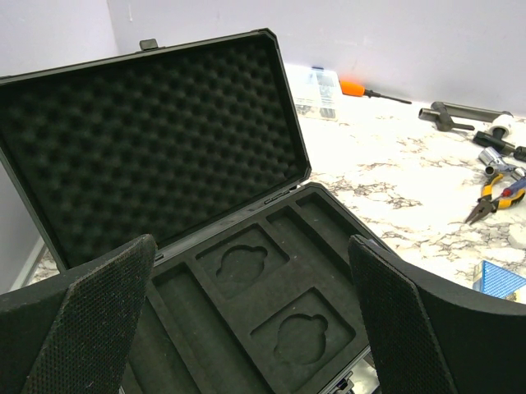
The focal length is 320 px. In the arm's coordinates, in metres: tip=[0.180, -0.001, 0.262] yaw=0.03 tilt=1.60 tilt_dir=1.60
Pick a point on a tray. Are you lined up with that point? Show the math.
Tray: pixel (263, 319)
Where the gripper would land, going straight down: (230, 367)
Gap right in the picture ≈ 0.029 m
Gap up in the picture ≈ 0.043 m
Picture right, in the arm's axes = (cos(yaw), sin(yaw)) = (cos(0.03), sin(0.03)) = (1.000, 0.030)
Picture up, in the arm's axes = (-sin(yaw), cos(yaw)) = (-0.030, 1.000)
Move = gap right · picture right + gap up · picture up = 0.029 · (1.000, 0.030) + 0.043 · (-0.030, 1.000) = (0.028, 0.044) m
Goal = tip + move = (0.180, -0.001) + (0.028, 0.044) = (0.208, 0.043) m
Distance to move = √(0.028² + 0.044²) = 0.052 m
Lined up (within 0.02 m)? 0.052 ≥ 0.02, so no
